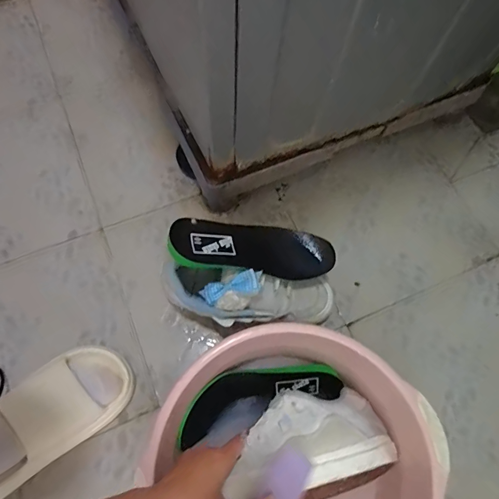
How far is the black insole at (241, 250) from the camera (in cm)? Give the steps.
Opposite edges: (167, 239), (335, 261)
True span: about 22.5 cm
Apparent span = sqrt((335 - 167)^2 + (261 - 239)^2) = 169 px
Focal length: about 380 px
Depth = focal length * true span / apparent span = 380 * 22.5 / 169 = 50.6 cm
